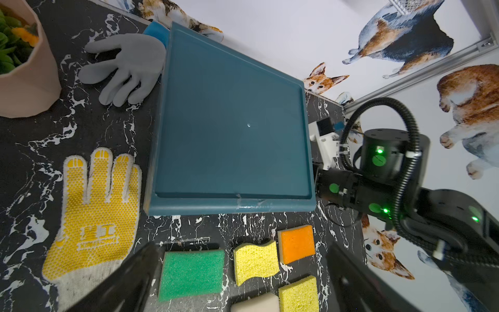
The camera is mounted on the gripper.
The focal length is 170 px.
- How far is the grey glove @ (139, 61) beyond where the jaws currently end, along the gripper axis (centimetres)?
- 33 centimeters from the fingertips.
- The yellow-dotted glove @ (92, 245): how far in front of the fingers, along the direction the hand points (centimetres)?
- Roughly 12 centimeters.
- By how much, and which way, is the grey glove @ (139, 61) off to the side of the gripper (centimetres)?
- It comes to 21 centimeters to the left.
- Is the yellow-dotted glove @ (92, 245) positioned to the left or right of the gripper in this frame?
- Easy: left.
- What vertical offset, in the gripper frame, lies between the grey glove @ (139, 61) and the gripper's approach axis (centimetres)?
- Looks like 8 centimeters up.
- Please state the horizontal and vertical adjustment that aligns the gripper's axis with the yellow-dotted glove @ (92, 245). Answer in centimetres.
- It's 23 centimeters to the left and 15 centimeters down.
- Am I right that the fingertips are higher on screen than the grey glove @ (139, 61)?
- No.
